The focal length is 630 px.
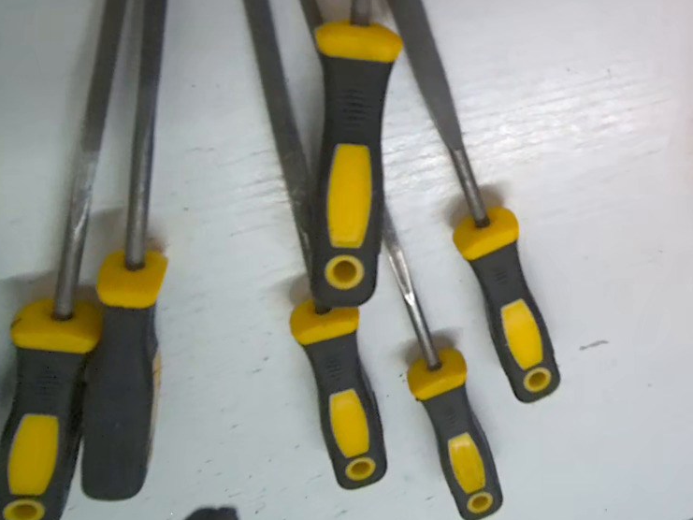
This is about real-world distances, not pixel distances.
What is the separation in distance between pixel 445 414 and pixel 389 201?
0.211ft

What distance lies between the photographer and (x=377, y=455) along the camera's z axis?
7.46 inches

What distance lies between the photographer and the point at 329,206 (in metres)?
0.14

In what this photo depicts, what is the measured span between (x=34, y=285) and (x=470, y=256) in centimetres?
9.9

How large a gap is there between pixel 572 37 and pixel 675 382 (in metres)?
0.13

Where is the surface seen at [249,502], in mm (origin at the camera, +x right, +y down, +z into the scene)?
(-25, 67, 212)

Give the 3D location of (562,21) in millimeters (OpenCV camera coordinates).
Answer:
(51, -52, 136)

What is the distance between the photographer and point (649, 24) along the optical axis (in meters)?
0.14

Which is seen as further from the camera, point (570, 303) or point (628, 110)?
point (570, 303)

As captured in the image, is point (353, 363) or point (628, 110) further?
point (353, 363)

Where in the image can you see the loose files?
(343, 170)

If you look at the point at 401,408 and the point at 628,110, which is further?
the point at 401,408

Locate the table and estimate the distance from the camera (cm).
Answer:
(636, 15), 13.6 cm

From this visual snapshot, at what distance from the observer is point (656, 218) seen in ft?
0.56

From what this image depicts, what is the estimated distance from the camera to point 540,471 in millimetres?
225

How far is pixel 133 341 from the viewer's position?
0.16 m

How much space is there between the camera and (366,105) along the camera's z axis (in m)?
0.13

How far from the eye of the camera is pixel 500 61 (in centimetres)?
14.0

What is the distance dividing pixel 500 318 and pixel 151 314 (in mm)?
84
